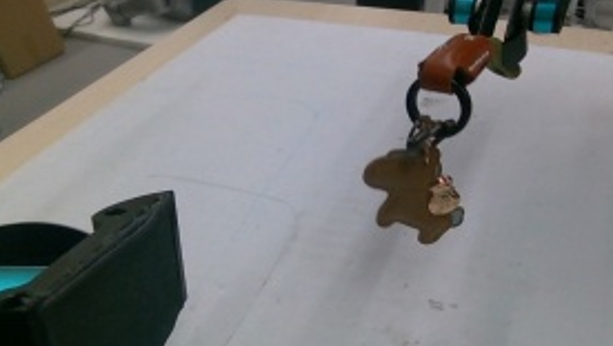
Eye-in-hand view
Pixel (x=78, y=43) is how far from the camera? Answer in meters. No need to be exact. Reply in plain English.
The estimated depth of pixel (x=78, y=43) from the camera is 2.42 meters.

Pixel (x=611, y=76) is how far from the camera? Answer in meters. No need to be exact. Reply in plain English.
The estimated depth of pixel (x=611, y=76) from the camera is 0.46 meters.

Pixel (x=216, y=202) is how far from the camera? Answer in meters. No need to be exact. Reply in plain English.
The estimated depth of pixel (x=216, y=202) from the camera is 0.35 meters.

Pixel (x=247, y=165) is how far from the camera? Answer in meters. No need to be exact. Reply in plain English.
The estimated depth of pixel (x=247, y=165) from the camera is 0.39 meters.

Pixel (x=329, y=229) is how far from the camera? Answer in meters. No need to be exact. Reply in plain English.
The estimated depth of pixel (x=329, y=229) from the camera is 0.32 meters.

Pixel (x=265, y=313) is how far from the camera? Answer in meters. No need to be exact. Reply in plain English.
The estimated depth of pixel (x=265, y=313) from the camera is 0.27 meters.

